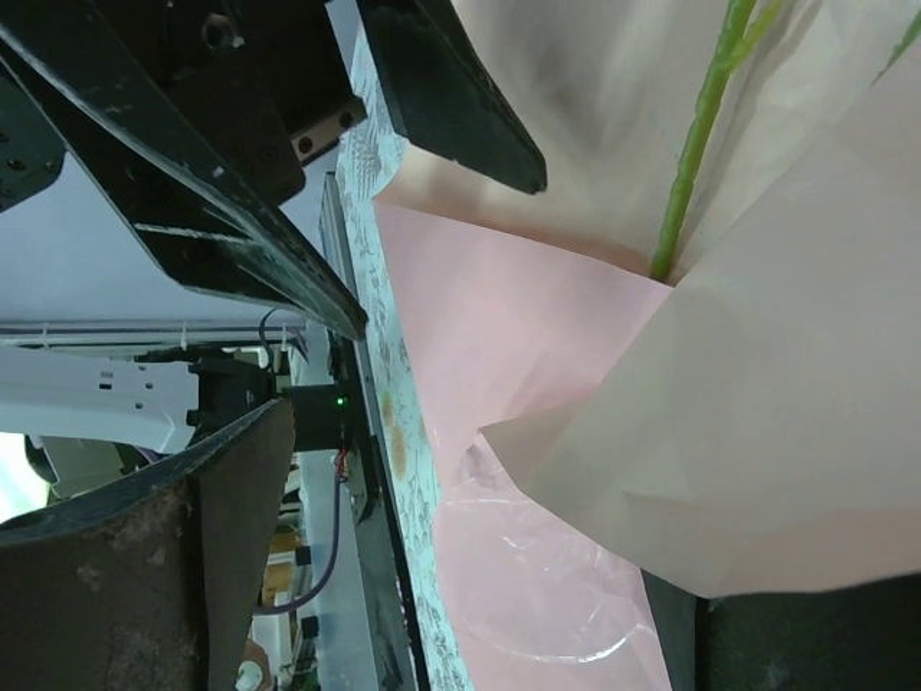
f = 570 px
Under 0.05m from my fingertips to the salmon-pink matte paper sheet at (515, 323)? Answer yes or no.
no
